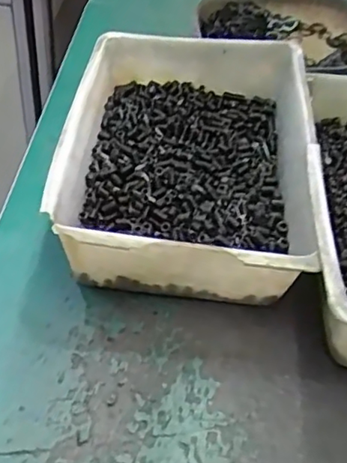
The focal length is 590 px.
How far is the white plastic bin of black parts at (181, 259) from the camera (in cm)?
35.0
